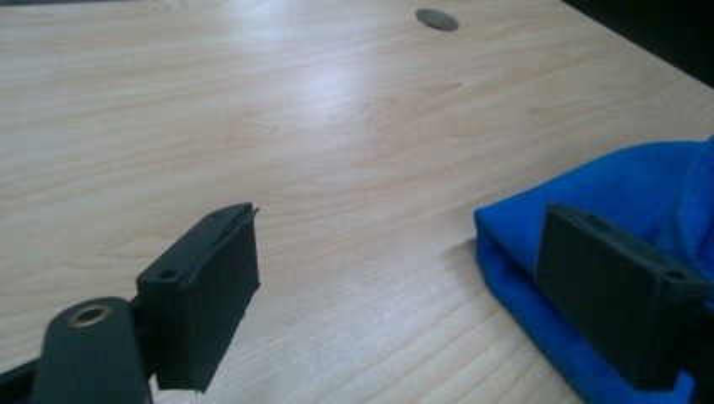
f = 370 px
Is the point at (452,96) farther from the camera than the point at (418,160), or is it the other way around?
the point at (452,96)
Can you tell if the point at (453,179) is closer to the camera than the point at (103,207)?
no
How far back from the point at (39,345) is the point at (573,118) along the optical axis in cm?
around 17.7 centimetres
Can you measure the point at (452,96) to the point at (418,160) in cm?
around 9.0 centimetres
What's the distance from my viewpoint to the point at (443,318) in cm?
around 17.6 centimetres
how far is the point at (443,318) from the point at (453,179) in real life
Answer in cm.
around 9.7 centimetres
